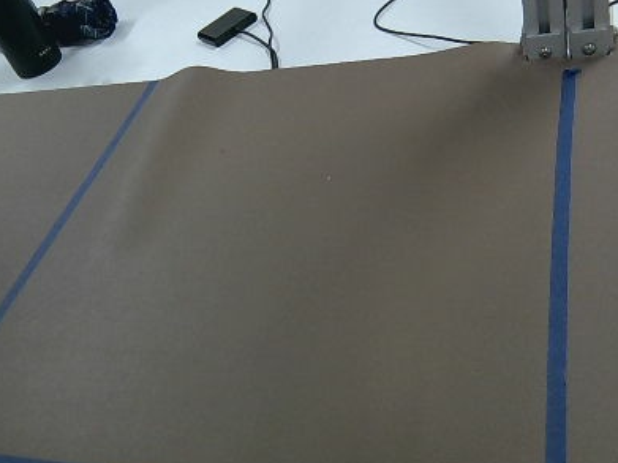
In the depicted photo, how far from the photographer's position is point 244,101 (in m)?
0.661

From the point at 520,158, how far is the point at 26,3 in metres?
0.792

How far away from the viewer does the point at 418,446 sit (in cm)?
38.1

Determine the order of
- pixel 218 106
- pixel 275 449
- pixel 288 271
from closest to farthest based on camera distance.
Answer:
pixel 275 449, pixel 288 271, pixel 218 106

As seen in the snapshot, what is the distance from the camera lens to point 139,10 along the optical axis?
1132 millimetres

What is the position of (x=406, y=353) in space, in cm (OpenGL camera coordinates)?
(5.7, -7.1, -42.3)

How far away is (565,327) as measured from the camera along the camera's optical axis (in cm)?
40.3

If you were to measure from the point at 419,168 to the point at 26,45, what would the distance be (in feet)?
2.394

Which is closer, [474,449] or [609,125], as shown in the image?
[474,449]

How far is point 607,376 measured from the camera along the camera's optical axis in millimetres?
375

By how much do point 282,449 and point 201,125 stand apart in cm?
33.9

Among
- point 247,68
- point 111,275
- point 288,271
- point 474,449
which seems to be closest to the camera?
point 474,449

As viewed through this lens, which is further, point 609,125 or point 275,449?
point 609,125

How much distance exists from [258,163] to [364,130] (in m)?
0.089

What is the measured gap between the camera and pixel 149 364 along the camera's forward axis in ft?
1.567

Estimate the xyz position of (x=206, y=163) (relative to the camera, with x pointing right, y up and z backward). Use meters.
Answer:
(-0.085, 0.057, -0.612)

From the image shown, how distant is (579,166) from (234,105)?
0.314 m

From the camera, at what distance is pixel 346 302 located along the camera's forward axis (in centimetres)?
46.3

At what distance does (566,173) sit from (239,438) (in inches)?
10.70

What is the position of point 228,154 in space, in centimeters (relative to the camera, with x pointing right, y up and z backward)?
(-6.7, 6.5, -61.2)

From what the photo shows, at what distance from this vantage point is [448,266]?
1.504 feet

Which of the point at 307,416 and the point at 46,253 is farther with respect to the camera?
the point at 46,253

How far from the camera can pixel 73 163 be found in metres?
0.673
